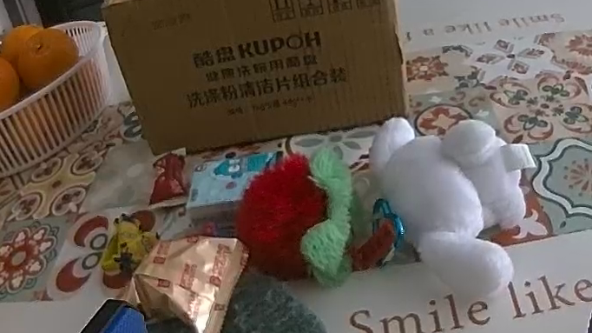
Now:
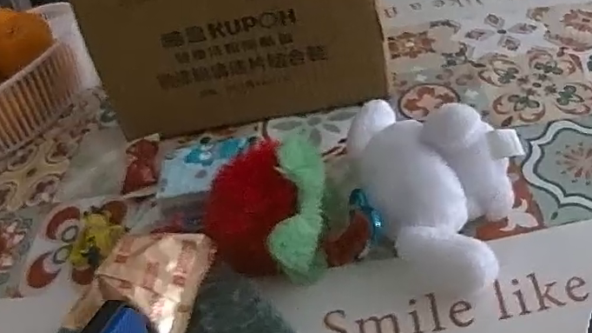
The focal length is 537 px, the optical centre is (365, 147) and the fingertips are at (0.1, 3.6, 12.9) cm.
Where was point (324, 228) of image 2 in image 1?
[350, 235]
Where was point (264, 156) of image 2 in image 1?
[295, 167]
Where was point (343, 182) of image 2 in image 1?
[365, 194]
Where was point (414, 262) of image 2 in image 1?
[435, 265]
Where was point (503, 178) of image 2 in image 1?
[516, 189]
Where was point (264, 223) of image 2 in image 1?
[294, 230]
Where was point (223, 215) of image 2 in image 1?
[255, 222]
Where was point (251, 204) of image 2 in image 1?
[281, 212]
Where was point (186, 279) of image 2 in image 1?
[221, 280]
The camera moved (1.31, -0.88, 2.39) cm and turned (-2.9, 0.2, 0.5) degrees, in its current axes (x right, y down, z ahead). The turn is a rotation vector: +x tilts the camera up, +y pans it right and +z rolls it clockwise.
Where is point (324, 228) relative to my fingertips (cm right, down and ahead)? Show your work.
In image 1: (350, 235)
Lens distortion: small
With the camera's turn undone = (350, 235) rotated by (2.9, -0.2, -0.5) degrees = (349, 207)
Parallax in x = 349 - 324 = 25 px
Pixels from centre = 349 - 365 = -16 px
Depth = (focal length * move right - pixels from centre * move ahead) / parallax = (537 * 1.31 - (-16) * 2.39) / 25 = (703.47 - (-38.24)) / 25 = 741.71 / 25 = 29.7 cm
Right of the camera = (x - centre x) * depth / focal length = (324 - 365) * 29.7 / 537 = -2.3 cm
Down from the camera = (y - centre y) * depth / focal length = (228 - 147) * 29.7 / 537 = 4.5 cm
From the fingertips = (right, down, depth) - fingertips = (-2.3, 4.5, 29.7) - (0.1, 3.6, 12.9) = (-2.4, 0.9, 16.8) cm
Between the fingers? no
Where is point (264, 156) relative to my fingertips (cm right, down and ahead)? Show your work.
In image 1: (295, 167)
Lens distortion: small
With the camera's turn undone = (295, 167) rotated by (2.9, -0.2, -0.5) degrees = (293, 140)
Parallax in x = 293 - 264 = 29 px
Pixels from centre = 293 - 365 = -72 px
Depth = (focal length * move right - pixels from centre * move ahead) / parallax = (537 * 1.31 - (-72) * 2.39) / 29 = (703.47 - (-172.08)) / 29 = 875.55 / 29 = 30.2 cm
Right of the camera = (x - centre x) * depth / focal length = (264 - 365) * 30.2 / 537 = -5.7 cm
Down from the camera = (y - centre y) * depth / focal length = (156 - 147) * 30.2 / 537 = 0.5 cm
From the fingertips = (right, down, depth) - fingertips = (-5.7, 0.5, 30.2) - (0.1, 3.6, 12.9) = (-5.8, -3.1, 17.3) cm
Between the fingers? no
